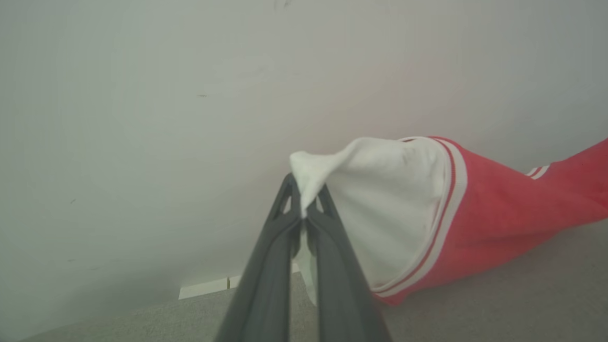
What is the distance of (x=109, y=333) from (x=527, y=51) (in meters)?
0.607

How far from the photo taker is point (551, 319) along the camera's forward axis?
199 millimetres

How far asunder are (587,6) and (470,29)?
0.196 metres

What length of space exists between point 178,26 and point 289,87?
130 millimetres

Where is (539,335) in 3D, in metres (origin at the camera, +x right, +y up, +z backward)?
(0.186, -0.130, -0.189)

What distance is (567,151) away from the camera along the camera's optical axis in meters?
0.466

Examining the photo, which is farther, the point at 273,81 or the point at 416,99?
the point at 416,99

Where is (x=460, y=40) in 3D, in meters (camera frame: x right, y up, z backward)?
(0.212, 0.178, -0.330)

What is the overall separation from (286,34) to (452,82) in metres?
0.250

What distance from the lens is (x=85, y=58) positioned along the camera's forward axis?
24.4 centimetres

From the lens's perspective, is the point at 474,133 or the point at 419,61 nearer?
the point at 419,61

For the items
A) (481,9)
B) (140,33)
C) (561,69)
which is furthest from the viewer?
(561,69)

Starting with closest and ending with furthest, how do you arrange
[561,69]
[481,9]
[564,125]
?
[481,9] < [561,69] < [564,125]

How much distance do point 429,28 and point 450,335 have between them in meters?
0.341

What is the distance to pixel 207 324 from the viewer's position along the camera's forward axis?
226 millimetres

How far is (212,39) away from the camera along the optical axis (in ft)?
0.881

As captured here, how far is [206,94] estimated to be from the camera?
28.7cm

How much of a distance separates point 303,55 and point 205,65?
0.112 m

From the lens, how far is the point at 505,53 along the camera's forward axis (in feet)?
1.143

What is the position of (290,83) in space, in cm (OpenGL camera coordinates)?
(-1.7, 10.6, -30.8)

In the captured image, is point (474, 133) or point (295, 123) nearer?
point (295, 123)

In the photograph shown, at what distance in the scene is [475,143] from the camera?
0.427 metres

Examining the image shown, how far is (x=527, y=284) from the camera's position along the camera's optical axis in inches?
9.01
